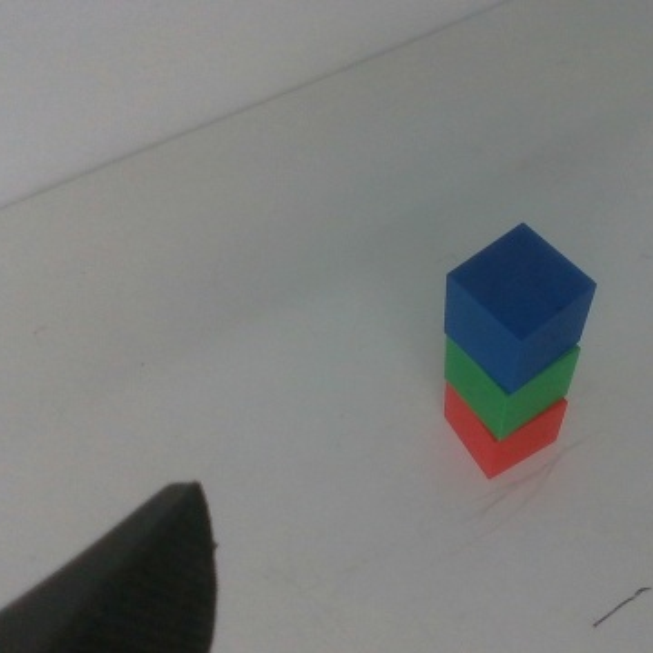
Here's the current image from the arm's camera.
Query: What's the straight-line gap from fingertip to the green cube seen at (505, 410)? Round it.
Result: Approx. 30 cm.
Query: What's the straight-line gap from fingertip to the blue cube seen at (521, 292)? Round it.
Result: Approx. 26 cm.
